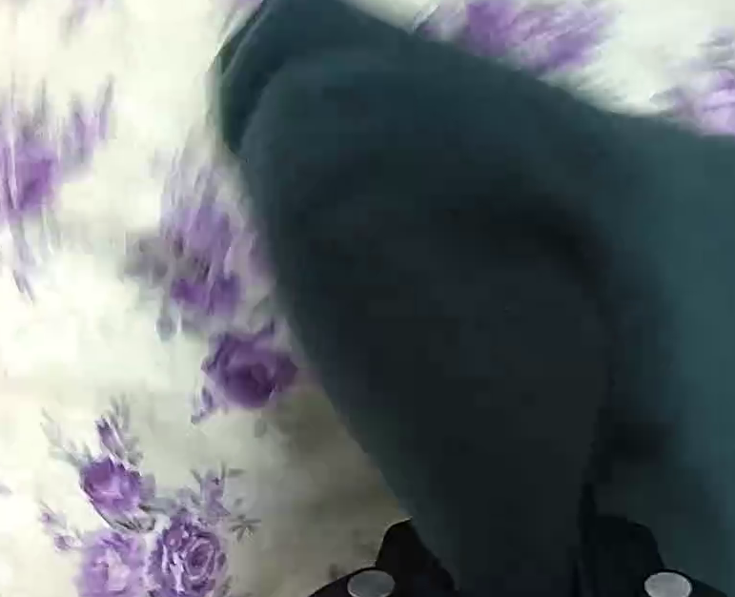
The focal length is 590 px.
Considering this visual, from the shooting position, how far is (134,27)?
0.150 meters

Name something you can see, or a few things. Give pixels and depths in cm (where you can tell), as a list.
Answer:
- purple-flowered bedsheet [45, 278]: 13.5 cm
- folded teal pants [617, 298]

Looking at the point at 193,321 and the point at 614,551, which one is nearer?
the point at 614,551

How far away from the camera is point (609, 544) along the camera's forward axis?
3.39 inches

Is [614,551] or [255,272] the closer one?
[614,551]

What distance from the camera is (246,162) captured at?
0.137 meters

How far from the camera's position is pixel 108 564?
4.98 inches

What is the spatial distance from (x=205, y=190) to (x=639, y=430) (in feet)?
0.412

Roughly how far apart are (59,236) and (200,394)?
0.056m

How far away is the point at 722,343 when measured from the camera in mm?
138

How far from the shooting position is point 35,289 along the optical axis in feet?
0.441

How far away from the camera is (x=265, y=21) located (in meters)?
0.147

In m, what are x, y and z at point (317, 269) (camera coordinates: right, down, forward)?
(-0.011, -0.006, 0.124)

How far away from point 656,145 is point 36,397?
181 millimetres

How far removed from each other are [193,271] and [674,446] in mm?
130

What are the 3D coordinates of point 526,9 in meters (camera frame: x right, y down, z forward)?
(0.046, -0.093, 0.166)

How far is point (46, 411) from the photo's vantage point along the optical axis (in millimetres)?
131

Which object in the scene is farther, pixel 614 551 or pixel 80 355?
pixel 80 355
